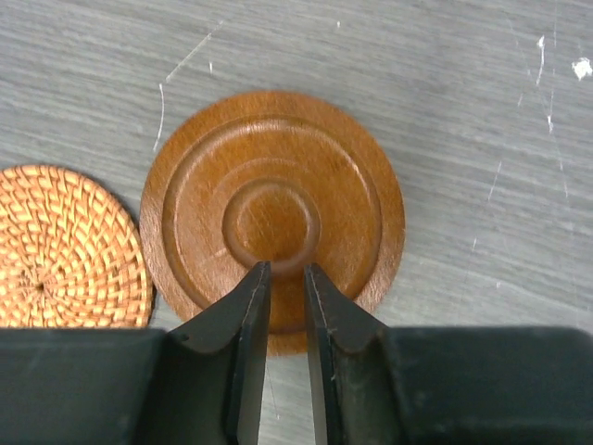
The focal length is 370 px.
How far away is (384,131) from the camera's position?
0.503 feet

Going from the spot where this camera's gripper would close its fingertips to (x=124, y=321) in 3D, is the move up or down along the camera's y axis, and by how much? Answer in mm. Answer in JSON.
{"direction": "down", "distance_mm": 25}

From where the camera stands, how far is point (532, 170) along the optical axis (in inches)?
5.92

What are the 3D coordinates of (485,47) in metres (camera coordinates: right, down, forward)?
(0.079, -0.073, 0.148)

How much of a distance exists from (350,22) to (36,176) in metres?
0.153

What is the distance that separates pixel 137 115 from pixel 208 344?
0.421 feet

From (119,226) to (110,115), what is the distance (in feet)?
0.164

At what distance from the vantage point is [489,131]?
150 millimetres

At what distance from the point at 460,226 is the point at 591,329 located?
71 millimetres

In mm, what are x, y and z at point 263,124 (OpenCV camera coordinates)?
(-11, -41, 146)

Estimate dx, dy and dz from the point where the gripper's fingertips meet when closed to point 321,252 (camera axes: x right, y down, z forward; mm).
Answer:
(14, -7, 2)

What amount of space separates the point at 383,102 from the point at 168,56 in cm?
9.5

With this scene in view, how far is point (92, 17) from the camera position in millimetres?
158

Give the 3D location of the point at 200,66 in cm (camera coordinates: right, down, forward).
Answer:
(-3.9, -6.9, 15.7)

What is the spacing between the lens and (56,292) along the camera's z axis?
0.165m

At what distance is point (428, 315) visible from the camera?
158 mm

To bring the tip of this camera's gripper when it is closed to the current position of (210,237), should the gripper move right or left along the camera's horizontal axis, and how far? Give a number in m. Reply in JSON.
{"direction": "left", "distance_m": 0.032}

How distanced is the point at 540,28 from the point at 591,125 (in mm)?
45

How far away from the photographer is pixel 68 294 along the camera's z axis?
0.539ft

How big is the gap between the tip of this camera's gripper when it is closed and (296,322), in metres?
0.023

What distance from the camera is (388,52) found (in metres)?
0.151

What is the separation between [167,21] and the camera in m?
0.156
